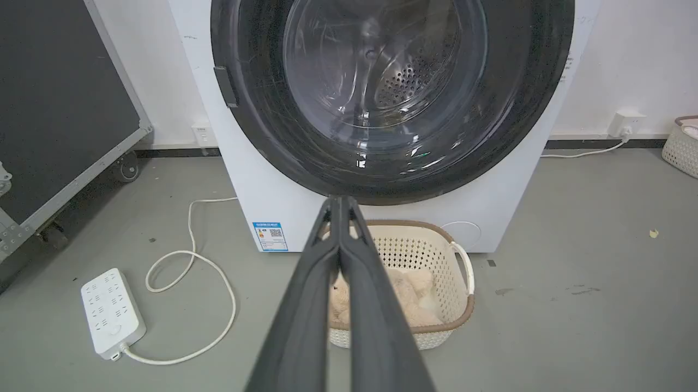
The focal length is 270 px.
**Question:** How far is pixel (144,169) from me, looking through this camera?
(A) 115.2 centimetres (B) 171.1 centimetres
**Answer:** (A)

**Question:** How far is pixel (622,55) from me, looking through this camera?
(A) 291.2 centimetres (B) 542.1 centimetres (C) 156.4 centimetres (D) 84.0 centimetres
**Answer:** (D)

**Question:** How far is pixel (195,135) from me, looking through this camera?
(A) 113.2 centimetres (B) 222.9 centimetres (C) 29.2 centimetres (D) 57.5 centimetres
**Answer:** (A)

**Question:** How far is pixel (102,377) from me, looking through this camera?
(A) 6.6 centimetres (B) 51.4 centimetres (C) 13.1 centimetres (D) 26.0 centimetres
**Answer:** (B)

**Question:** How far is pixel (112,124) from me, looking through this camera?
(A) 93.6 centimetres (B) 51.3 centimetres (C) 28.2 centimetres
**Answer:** (A)

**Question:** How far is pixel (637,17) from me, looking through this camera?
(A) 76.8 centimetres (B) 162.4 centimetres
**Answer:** (A)

